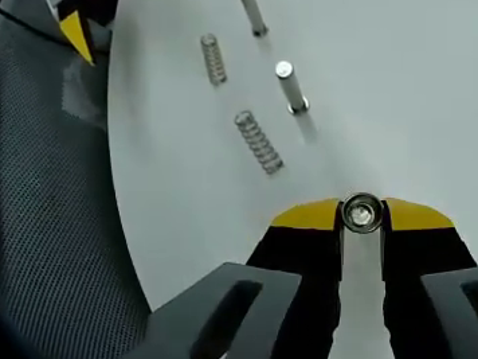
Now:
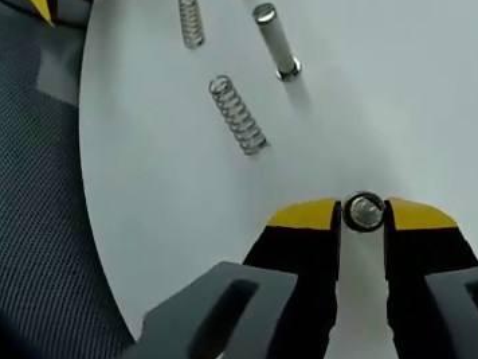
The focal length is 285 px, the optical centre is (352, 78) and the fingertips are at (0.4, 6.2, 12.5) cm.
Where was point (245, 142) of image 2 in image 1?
[266, 164]
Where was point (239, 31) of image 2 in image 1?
[256, 70]
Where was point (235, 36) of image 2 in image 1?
[252, 74]
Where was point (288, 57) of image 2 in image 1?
[298, 97]
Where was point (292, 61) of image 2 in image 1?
[302, 100]
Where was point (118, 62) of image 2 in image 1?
[145, 91]
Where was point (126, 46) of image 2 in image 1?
[151, 76]
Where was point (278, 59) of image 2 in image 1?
[290, 98]
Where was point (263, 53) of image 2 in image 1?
[278, 91]
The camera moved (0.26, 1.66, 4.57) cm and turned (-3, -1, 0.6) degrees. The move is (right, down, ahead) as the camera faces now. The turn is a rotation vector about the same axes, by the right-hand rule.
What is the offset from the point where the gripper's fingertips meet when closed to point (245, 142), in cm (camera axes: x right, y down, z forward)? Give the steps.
In image 1: (266, 164)
Lens distortion: small
Corrected for the turn = (266, 164) rotated by (3, 1, -0.6) degrees = (273, 148)
Disparity in x = 273 − 245 = 28 px
Pixels from centre = 273 − 352 = -79 px
Depth = (focal length × move right − pixels from centre × move ahead) / disparity = (285 × 0.26 − (-79) × 4.57) / 28 = (74.1 − (-361.03)) / 28 = 435.13 / 28 = 15.5 cm
Right of the camera ≈ -6.2 cm
Down from the camera ≈ 3.7 cm
Offset = (right, down, depth) − fingertips = (-6.2, 3.7, 15.5) − (0.4, 6.2, 12.5) = (-6.6, -2.5, 3.0) cm
Between the fingers? no
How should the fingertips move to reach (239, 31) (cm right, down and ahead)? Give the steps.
In image 1: (256, 70)
Lens distortion: too large to triangulate
Depth ≈ 19.7 cm
Right of the camera ≈ -8.4 cm
Down from the camera ≈ -3.5 cm
Offset = (right, down, depth) − fingertips = (-8.4, -3.5, 19.7) − (0.4, 6.2, 12.5) = (-8.8, -9.7, 7.2) cm
Between the fingers? no
